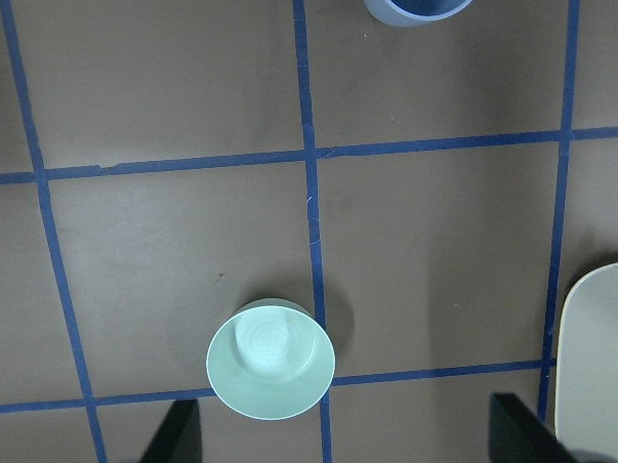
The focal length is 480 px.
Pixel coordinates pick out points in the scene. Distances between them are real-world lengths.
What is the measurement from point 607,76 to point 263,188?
1.071ft

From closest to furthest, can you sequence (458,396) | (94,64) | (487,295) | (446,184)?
(94,64) → (446,184) → (487,295) → (458,396)

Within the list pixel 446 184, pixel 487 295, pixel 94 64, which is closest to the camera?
pixel 94 64

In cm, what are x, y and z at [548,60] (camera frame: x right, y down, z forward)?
(21.2, -15.1, 42.3)

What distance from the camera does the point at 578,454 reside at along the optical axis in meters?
0.53

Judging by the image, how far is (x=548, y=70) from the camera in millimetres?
425

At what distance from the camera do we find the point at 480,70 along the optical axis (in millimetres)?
423

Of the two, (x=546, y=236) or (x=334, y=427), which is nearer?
(x=546, y=236)

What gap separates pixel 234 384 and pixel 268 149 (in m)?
0.23

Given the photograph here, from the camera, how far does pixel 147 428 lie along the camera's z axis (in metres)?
0.51

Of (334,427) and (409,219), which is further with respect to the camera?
(334,427)

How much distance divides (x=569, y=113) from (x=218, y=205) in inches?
13.09

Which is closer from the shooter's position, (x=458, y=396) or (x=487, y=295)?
(x=487, y=295)

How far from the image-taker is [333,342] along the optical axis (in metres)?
0.49

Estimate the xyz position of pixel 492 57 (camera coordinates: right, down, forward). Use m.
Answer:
(0.161, -0.153, 0.420)

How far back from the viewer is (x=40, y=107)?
413mm

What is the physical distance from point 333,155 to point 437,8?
0.14 meters

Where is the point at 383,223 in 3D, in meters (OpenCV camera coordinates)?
(0.071, -0.007, 0.456)

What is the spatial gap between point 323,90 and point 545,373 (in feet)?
1.24

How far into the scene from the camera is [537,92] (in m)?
0.43

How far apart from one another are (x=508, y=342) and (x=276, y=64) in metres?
0.36

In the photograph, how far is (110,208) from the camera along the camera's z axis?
1.442ft

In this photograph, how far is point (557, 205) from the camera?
1.509 feet
